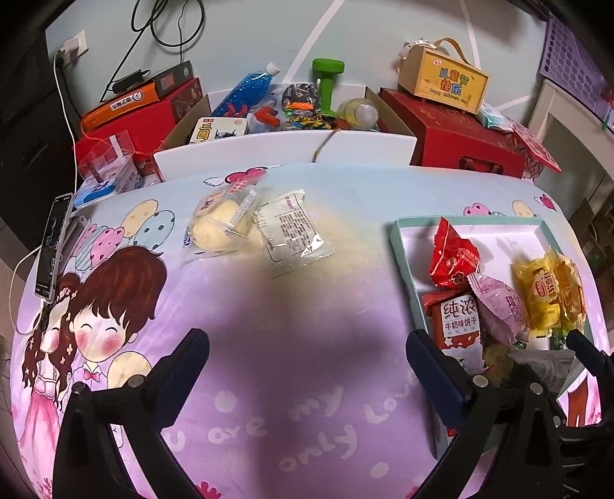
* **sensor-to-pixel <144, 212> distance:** 26.0 centimetres
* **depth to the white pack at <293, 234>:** 21.8 centimetres
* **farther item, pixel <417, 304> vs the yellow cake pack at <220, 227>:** the yellow cake pack at <220, 227>
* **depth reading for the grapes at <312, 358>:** grapes not visible
